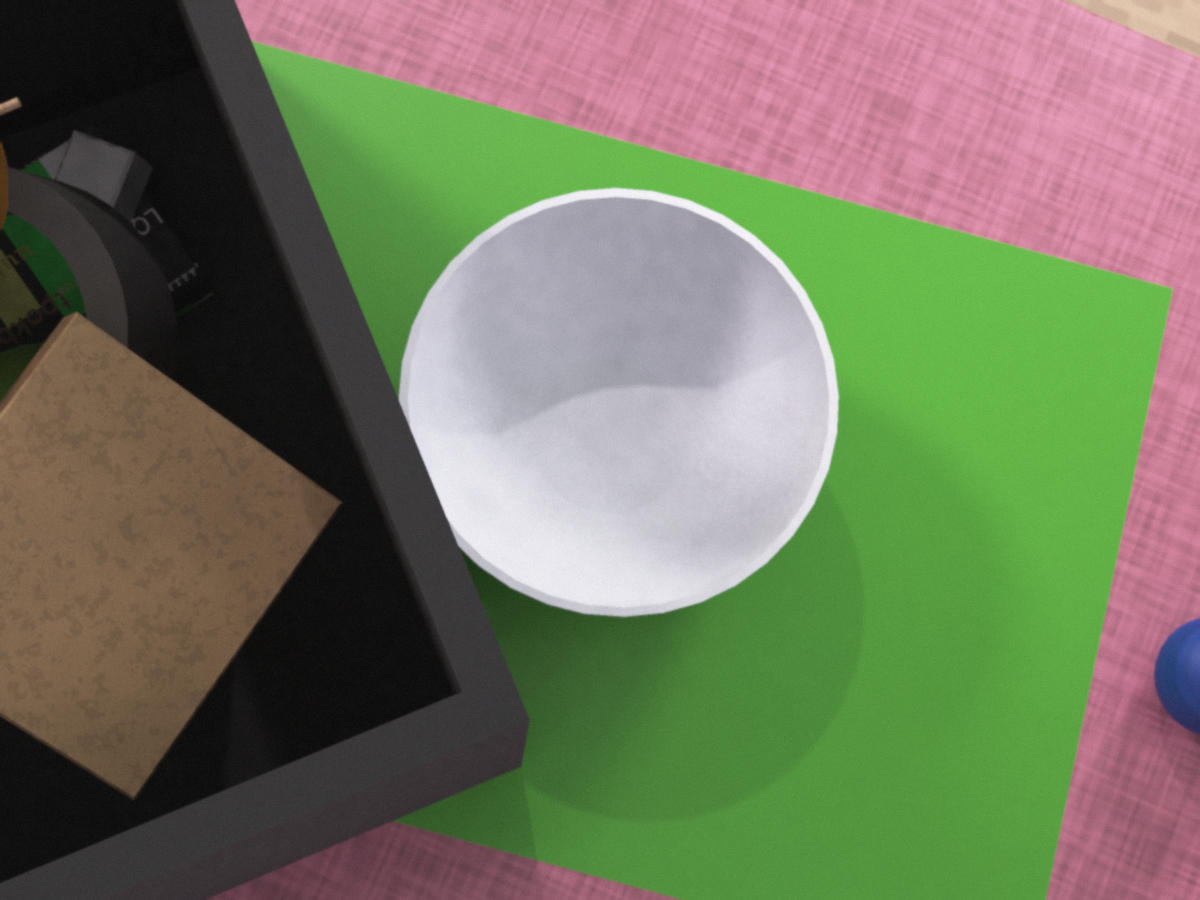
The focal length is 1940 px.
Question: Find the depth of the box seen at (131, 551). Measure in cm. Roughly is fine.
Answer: 53

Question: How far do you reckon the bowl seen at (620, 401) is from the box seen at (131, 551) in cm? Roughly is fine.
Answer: 23

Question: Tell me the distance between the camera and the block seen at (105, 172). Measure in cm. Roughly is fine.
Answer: 66

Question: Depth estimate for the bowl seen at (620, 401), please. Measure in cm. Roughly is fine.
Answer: 71

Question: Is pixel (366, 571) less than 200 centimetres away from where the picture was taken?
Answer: Yes

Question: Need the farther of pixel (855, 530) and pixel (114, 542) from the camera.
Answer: pixel (855, 530)

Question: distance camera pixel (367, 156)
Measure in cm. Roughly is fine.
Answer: 73

